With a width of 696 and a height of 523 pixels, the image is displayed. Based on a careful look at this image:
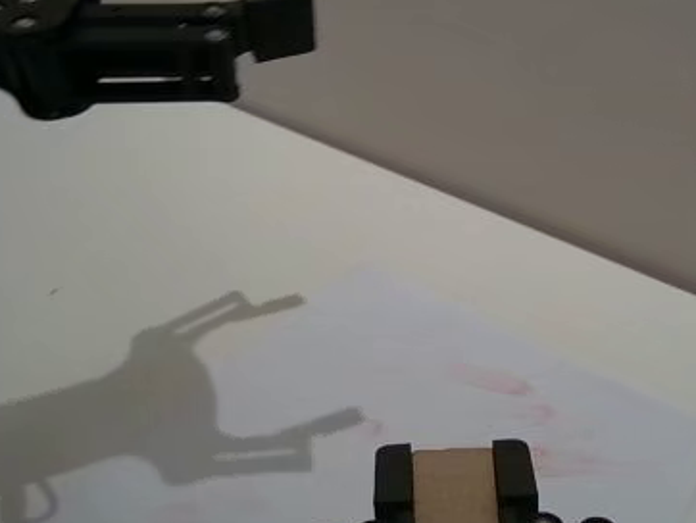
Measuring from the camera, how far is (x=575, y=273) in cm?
40.9

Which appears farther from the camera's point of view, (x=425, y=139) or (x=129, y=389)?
(x=425, y=139)

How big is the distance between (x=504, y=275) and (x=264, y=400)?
0.149 m

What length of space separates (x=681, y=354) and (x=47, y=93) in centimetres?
30.0

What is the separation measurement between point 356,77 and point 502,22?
0.121 meters

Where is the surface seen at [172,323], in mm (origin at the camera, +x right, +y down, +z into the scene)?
(-86, 31, 389)

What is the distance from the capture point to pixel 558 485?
303 millimetres

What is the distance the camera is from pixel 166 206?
47.4 cm

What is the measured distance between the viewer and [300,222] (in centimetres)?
45.7

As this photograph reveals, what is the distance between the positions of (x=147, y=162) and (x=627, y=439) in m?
0.352

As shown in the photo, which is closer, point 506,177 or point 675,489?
point 675,489

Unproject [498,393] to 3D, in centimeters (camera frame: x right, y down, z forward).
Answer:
(7.0, 6.1, 34.3)

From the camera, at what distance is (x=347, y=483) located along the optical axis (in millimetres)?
308

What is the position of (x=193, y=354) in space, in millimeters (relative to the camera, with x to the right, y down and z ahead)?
(-73, 44, 370)

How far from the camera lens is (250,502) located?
0.991 feet

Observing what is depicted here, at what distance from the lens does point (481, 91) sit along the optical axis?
0.428 m

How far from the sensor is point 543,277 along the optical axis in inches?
16.04

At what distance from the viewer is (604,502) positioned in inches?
11.62

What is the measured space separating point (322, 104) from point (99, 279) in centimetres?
19.5

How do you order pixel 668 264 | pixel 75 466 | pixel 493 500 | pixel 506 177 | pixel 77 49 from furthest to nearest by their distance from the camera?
pixel 506 177
pixel 668 264
pixel 75 466
pixel 77 49
pixel 493 500

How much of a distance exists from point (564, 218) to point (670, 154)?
0.080m

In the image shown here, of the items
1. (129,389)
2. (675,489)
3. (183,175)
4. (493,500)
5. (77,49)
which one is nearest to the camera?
(493,500)

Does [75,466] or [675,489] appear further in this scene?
[75,466]
